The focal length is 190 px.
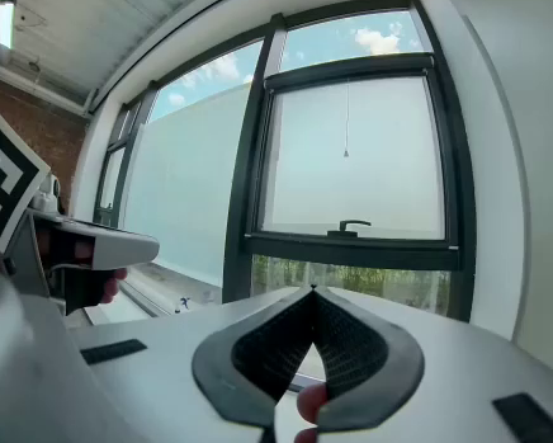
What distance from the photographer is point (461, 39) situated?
0.27 meters

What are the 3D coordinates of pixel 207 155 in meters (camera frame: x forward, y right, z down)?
(1.150, -0.444, -0.400)

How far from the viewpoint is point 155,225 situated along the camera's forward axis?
4.665ft

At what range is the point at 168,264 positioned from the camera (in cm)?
130.8

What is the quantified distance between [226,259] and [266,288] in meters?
0.24

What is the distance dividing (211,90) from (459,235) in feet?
5.76

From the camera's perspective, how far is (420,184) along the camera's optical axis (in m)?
0.60

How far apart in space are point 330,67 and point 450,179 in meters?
0.73

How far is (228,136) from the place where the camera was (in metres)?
1.07

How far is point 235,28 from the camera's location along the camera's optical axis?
1.07m

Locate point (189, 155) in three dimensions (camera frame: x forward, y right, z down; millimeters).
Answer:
(1252, -614, -436)

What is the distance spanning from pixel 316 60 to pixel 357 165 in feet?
2.41

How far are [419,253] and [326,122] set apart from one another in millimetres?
691

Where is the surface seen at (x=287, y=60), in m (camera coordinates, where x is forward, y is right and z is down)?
(0.968, 0.029, -1.020)

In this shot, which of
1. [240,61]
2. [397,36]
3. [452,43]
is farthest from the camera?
[240,61]

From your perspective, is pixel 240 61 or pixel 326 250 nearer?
pixel 326 250

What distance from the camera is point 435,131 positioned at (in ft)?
1.75

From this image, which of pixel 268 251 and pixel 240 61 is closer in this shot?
pixel 268 251

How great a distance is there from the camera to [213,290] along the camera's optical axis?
1150 mm

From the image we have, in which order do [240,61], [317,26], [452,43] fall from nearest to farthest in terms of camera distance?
[452,43]
[317,26]
[240,61]

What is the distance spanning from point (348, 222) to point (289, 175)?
351 millimetres

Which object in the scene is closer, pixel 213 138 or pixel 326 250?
pixel 326 250

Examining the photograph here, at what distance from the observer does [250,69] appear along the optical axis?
109.9cm
